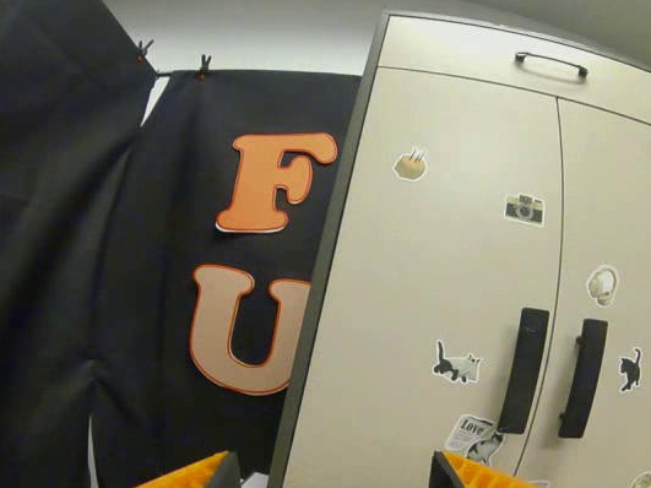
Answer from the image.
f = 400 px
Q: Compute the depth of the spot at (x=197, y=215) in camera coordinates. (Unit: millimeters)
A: 942 mm.
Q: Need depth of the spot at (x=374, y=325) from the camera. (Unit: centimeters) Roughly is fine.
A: 38 cm.
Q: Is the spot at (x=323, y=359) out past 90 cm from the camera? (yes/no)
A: No.
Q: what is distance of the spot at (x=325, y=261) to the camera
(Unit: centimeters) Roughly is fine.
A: 41 cm.
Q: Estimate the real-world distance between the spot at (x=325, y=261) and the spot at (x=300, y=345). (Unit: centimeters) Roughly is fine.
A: 10 cm.
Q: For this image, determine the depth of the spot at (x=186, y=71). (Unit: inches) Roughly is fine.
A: 41 in.
